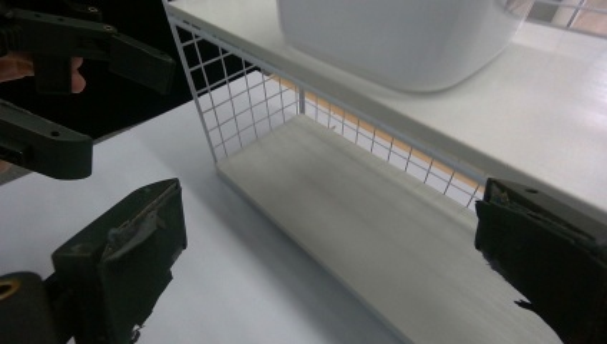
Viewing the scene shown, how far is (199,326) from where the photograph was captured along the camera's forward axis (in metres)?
0.27

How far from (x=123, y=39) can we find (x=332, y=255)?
0.783ft

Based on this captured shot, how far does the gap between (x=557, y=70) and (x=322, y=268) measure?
0.24 metres

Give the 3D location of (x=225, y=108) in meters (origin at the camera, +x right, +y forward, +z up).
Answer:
(-0.125, 0.504, 0.103)

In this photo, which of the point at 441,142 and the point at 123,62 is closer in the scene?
the point at 441,142

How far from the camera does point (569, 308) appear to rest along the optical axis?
6.5 cm

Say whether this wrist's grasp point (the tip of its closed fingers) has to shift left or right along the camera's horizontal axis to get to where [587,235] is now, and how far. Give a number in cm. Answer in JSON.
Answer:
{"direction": "right", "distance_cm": 4.9}

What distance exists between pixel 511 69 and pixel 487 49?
0.079ft

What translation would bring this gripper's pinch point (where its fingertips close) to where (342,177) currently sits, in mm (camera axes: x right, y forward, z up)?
(39, 259, 0)

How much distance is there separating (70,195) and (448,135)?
0.43m

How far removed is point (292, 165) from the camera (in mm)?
388

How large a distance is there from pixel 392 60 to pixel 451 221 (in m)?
0.23

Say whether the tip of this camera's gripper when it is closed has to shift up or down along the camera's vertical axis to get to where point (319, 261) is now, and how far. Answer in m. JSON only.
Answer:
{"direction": "down", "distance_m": 0.080}

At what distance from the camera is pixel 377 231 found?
1.037 feet

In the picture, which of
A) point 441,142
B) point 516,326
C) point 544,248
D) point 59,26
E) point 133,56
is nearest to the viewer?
point 544,248

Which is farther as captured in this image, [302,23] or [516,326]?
[516,326]

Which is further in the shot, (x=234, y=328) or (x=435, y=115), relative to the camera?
(x=234, y=328)

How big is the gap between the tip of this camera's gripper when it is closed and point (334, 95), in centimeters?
7.2

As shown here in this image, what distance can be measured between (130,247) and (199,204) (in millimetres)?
322

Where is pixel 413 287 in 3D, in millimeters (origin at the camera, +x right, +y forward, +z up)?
(97, 274, -102)

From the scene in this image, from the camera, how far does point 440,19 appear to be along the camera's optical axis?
0.398 feet

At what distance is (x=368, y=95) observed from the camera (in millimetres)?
150

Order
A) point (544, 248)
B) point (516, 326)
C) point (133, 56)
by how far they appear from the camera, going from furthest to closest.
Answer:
point (516, 326), point (133, 56), point (544, 248)

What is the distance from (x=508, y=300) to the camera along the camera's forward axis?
263 millimetres

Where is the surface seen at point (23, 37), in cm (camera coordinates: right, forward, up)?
(-14.8, 16.4, 7.1)

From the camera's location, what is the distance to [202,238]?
33.5cm

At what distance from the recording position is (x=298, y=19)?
0.17 m
